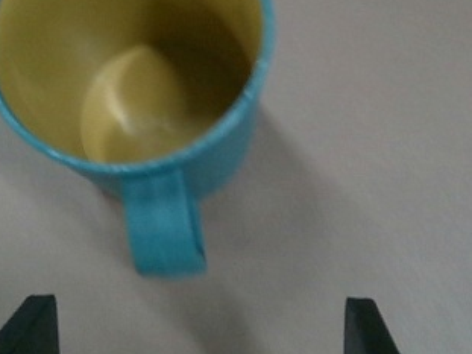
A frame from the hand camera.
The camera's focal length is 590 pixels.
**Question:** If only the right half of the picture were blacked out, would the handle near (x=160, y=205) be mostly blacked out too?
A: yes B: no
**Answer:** B

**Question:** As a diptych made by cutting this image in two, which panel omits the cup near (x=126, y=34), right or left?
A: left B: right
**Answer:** B

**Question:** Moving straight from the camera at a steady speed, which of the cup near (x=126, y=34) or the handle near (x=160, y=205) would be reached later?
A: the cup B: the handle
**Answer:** A

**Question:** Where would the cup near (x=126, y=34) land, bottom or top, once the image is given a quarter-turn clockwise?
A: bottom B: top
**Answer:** B

